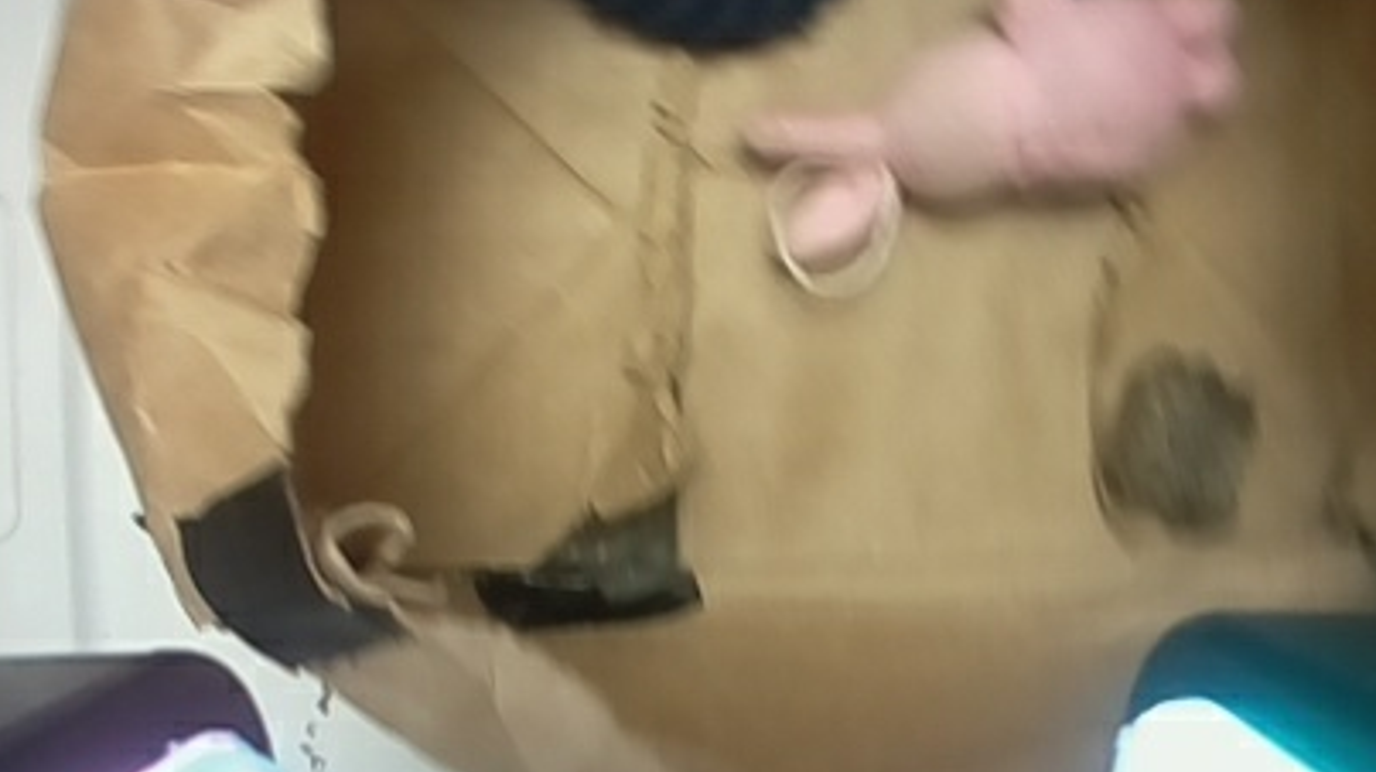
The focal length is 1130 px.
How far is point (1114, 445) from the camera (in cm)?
25.9
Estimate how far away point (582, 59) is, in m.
0.265
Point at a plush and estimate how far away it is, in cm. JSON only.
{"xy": [1087, 80], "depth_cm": 22.3}
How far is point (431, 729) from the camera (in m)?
0.143
